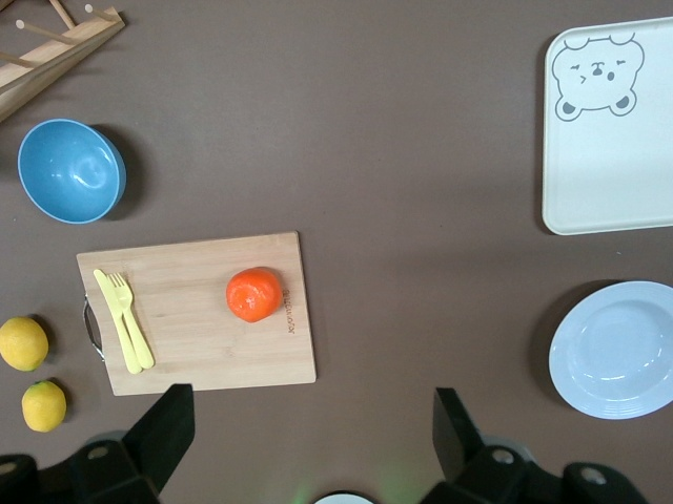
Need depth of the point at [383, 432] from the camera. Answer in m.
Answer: 0.667 m.
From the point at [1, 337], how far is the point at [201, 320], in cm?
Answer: 29.0 cm.
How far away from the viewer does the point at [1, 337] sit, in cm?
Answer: 59.5 cm.
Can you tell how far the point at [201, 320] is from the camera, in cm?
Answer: 61.4 cm.
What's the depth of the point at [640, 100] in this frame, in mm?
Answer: 532 mm.
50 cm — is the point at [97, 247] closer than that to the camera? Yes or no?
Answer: No.
